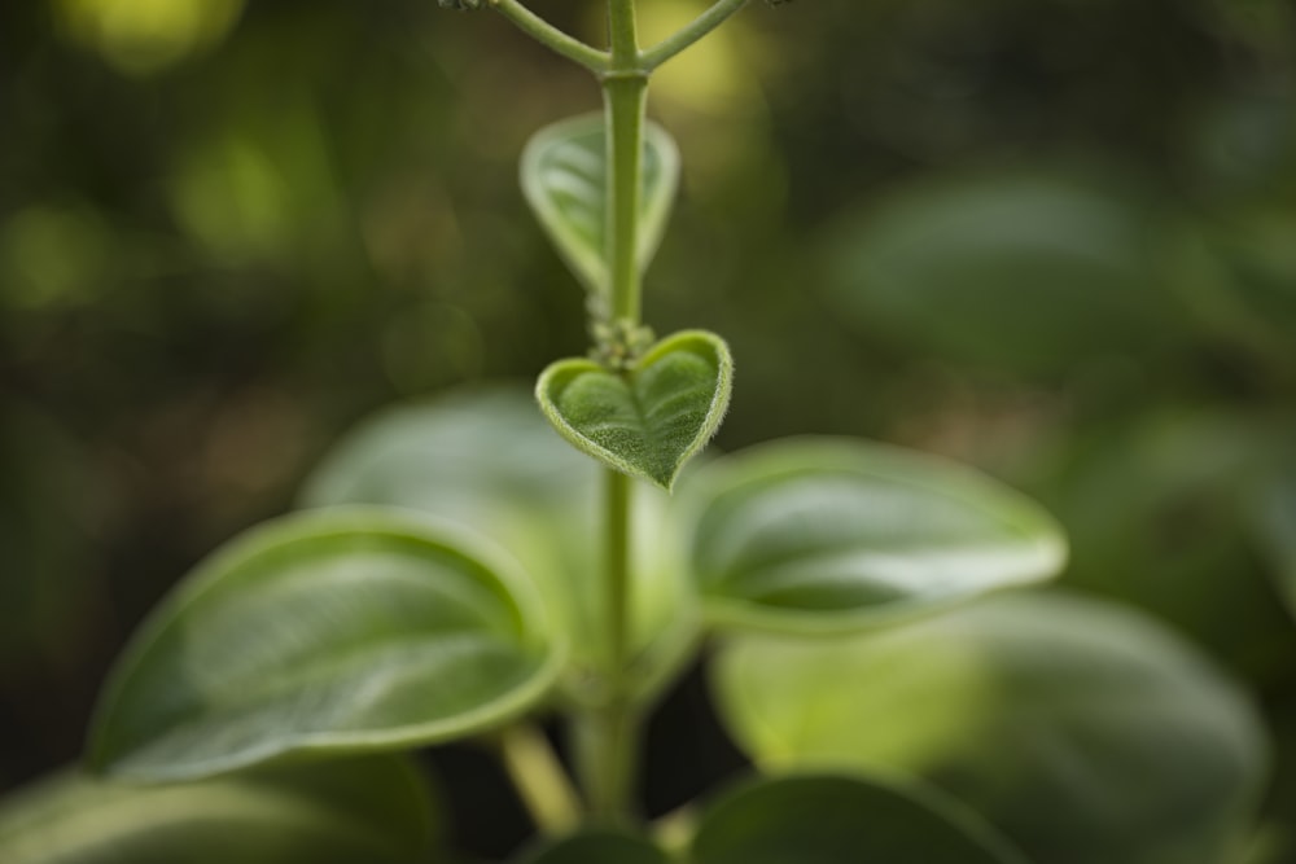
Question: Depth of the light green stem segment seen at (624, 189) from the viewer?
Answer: about 23.2 centimeters

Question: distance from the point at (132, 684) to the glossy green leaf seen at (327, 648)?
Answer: about 2.5 centimeters

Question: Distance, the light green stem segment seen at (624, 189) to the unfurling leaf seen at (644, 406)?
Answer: about 2.5 centimeters

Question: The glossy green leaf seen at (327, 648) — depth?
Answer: about 27.1 centimeters

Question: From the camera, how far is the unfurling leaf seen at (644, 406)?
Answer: about 22.7 centimeters

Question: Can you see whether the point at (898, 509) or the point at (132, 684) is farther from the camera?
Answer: the point at (898, 509)

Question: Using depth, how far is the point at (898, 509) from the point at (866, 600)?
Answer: about 2.9 centimeters

